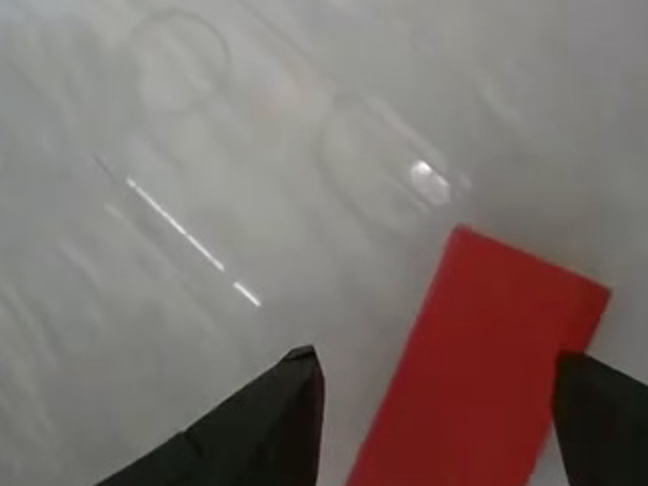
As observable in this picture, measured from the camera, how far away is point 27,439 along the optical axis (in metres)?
0.150

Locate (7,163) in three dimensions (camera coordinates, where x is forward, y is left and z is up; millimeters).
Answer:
(152, 71, 18)

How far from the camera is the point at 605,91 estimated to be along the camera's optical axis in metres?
0.122

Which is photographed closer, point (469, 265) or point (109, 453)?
point (469, 265)

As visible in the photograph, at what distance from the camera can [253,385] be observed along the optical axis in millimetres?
90

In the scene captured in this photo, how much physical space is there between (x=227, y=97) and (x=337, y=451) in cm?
7.8

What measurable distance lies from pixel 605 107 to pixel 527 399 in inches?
2.30

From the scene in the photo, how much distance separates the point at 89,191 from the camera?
14.8 cm

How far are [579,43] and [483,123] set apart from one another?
0.024m

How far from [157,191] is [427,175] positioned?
58 mm

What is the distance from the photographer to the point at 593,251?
12.2 cm

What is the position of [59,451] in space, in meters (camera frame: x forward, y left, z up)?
(0.148, 0.059, -0.047)

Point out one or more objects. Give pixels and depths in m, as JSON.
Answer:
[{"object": "lone red block", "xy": [471, 395], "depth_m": 0.112}]

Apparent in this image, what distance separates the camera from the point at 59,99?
150 millimetres

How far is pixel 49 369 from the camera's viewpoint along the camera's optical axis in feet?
0.489

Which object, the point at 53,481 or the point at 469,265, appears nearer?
the point at 469,265

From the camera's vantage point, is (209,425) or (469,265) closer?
(209,425)

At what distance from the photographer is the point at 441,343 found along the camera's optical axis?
0.115 metres
